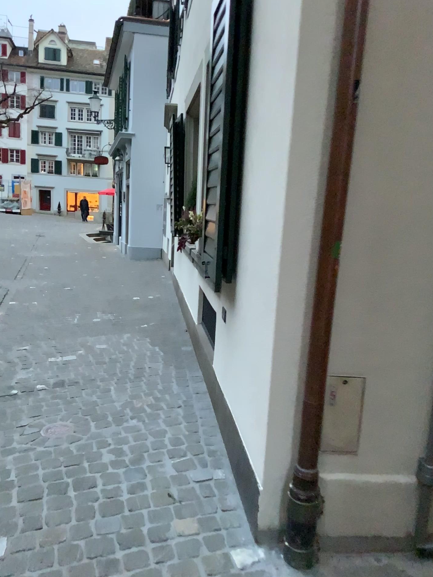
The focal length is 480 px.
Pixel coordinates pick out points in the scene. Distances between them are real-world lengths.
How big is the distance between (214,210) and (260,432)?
1.12 m

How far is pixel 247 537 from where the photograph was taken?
1875 mm

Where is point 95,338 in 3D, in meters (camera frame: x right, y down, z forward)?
(-1.09, 0.46, 4.41)

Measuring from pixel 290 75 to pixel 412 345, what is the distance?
1013 millimetres

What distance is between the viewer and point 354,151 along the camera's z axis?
1578 mm

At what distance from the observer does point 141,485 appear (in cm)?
221

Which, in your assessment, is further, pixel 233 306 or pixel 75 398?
pixel 75 398

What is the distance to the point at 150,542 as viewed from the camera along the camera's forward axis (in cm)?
185

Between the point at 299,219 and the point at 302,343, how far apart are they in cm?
43

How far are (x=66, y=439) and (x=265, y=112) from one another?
76.4 inches

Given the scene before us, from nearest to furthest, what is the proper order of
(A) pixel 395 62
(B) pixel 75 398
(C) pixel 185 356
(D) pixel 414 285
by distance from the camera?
(A) pixel 395 62, (D) pixel 414 285, (B) pixel 75 398, (C) pixel 185 356

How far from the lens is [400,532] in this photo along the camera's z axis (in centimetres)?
184

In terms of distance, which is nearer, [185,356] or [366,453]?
[366,453]

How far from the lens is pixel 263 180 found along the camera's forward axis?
2.00 m

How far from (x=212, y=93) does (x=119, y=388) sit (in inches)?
78.7

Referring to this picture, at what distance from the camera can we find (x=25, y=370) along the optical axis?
3669mm

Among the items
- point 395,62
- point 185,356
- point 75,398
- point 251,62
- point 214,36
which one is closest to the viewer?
point 395,62

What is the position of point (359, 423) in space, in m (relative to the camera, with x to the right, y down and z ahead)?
(0.52, 0.49, 1.76)

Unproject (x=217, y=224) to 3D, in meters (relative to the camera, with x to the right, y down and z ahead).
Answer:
(0.00, -0.32, 2.42)

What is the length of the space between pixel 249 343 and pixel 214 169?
93cm

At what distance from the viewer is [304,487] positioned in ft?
5.57

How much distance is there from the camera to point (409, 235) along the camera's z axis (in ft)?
5.38
